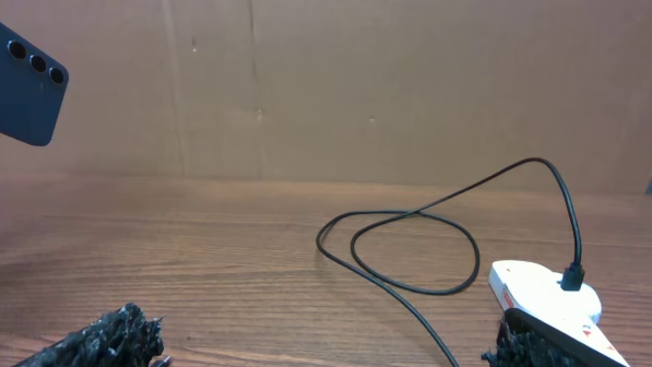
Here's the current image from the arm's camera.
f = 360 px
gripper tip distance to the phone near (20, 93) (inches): 12.7
